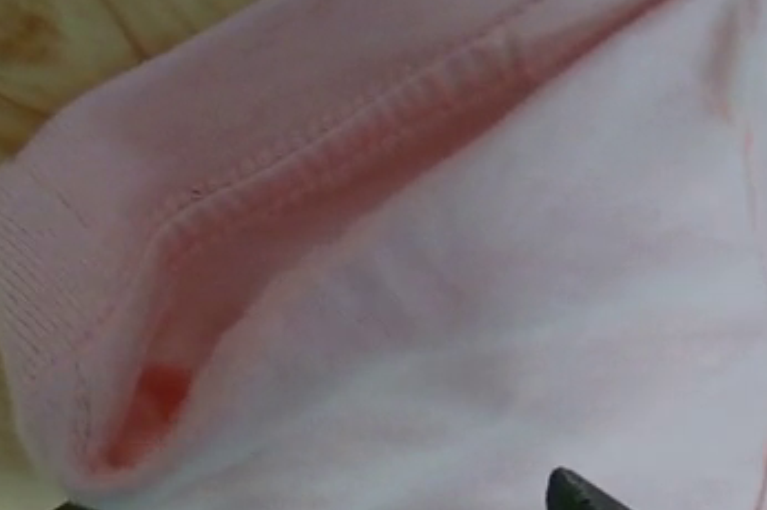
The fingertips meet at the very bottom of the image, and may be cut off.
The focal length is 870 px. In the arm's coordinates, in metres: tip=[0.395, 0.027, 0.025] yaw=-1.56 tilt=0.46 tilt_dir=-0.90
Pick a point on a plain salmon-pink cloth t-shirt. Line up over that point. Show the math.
Plain salmon-pink cloth t-shirt: pixel (630, 174)
Where the gripper would land: (343, 495)
Gap right in the picture ~ 0.051 m
Gap up in the picture ~ 0.050 m
Picture right, in the arm's axes = (cos(yaw), sin(yaw)) = (cos(-1.56), sin(-1.56)) = (0.011, -1.000)
Picture up, in the arm's axes = (-sin(yaw), cos(yaw)) = (1.000, 0.011)
Move = gap right * picture right + gap up * picture up = 0.051 * (0.011, -1.000) + 0.050 * (1.000, 0.011) = (0.051, -0.050) m
Goal = tip + move = (0.395, 0.027) + (0.051, -0.050) = (0.446, -0.023) m
Length of the move = sqrt(0.051**2 + (-0.050)**2) = 0.071 m
Already lined up (within 0.02 m)? 0.071 >= 0.02, so no
